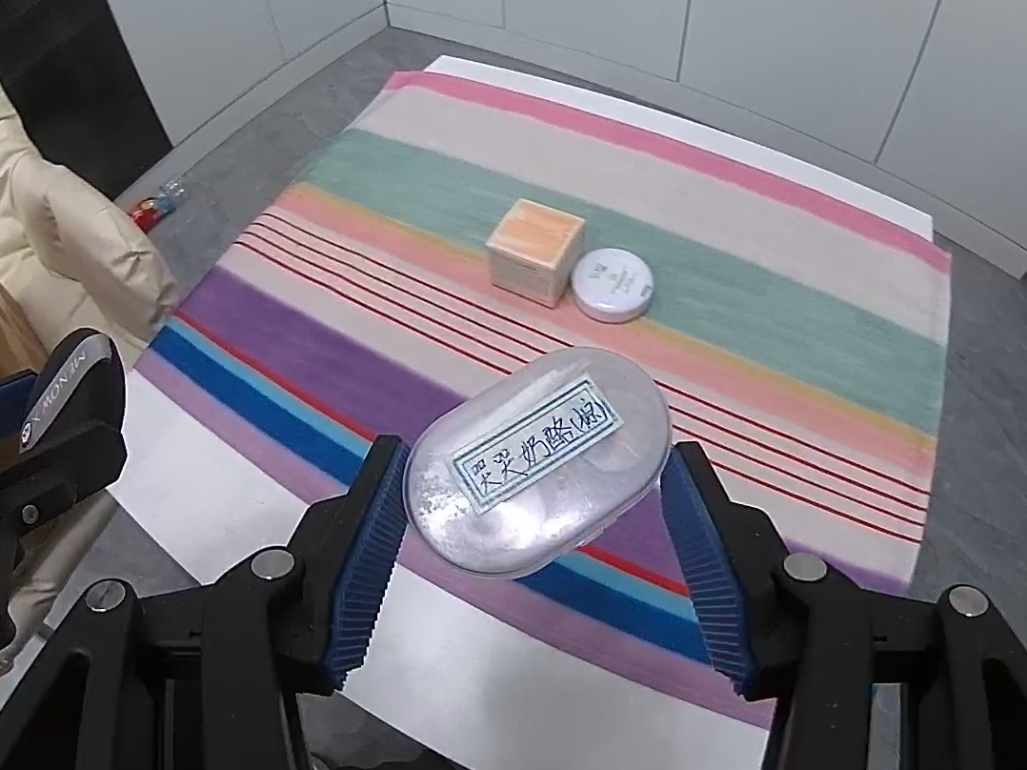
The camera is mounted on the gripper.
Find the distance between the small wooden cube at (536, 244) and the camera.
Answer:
38.6 centimetres.
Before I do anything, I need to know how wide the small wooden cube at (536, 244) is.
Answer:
5.8 centimetres or so.
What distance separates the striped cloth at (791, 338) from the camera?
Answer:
It's roughly 39.2 centimetres from the lens.
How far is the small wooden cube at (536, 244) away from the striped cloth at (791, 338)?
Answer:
Best guess: 19.4 centimetres.
